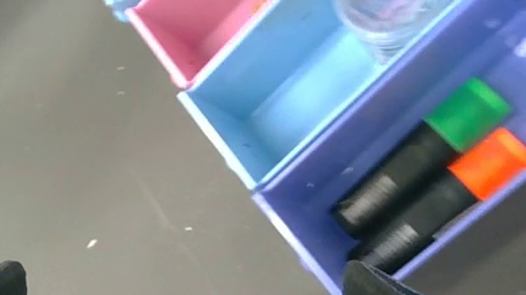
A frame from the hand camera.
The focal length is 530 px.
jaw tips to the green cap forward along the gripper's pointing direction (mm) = 132
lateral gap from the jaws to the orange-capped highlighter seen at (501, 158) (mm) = right 159
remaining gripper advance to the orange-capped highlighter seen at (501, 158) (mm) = 108
